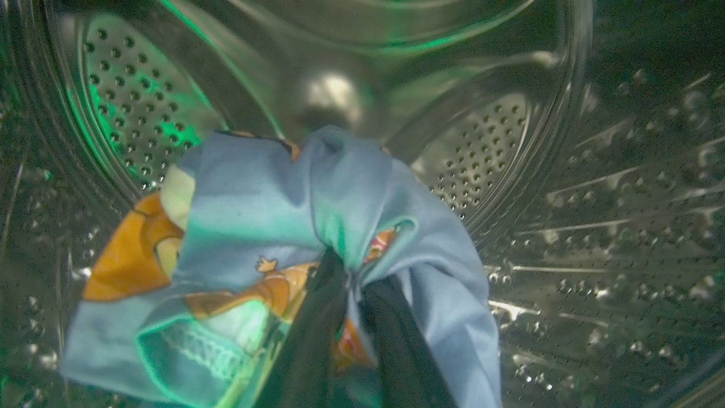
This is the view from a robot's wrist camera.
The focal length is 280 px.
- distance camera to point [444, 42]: 0.241 meters.
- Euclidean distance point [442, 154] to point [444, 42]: 0.107 meters.
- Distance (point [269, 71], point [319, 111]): 0.056 meters.
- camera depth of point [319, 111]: 0.270 meters.
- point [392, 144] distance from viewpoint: 0.294 meters.
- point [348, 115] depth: 0.273 meters.
